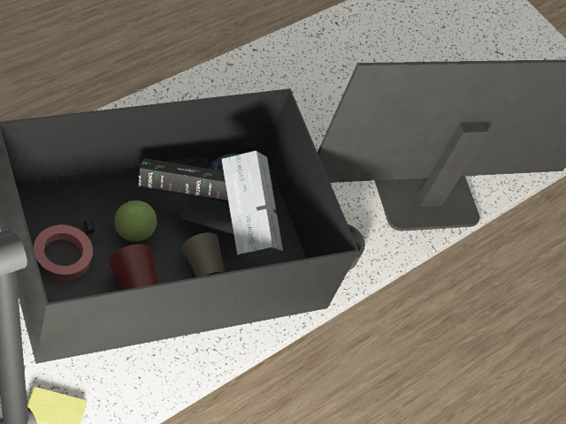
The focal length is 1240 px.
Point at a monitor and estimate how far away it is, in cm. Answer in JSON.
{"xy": [445, 132], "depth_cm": 253.8}
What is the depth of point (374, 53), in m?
2.961
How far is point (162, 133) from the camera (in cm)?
251.4
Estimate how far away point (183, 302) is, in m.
2.283
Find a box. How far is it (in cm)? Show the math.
Position in the image: (183, 178)
Edge pixels: (140, 171), (226, 185)
Size in pixels = sqrt((226 - 140)^2 + (185 - 171)^2) = 87 px
True size ≈ 17.3 cm
Distance = focal length * true size / size in pixels = 1240 * 17.3 / 87 = 246.6 cm
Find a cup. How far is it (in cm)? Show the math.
Position in the image: (133, 267)
Edge pixels: (113, 270), (153, 263)
Size in pixels = sqrt((153 - 113)^2 + (270 - 263)^2) = 41 px
True size ≈ 8.0 cm
Distance = focal length * true size / size in pixels = 1240 * 8.0 / 41 = 242.0 cm
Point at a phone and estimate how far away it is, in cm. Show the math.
Position in the image: (208, 214)
Edge pixels: (184, 205), (231, 219)
Size in pixels = sqrt((231 - 184)^2 + (219 - 205)^2) = 49 px
True size ≈ 10.3 cm
Distance = focal length * true size / size in pixels = 1240 * 10.3 / 49 = 260.7 cm
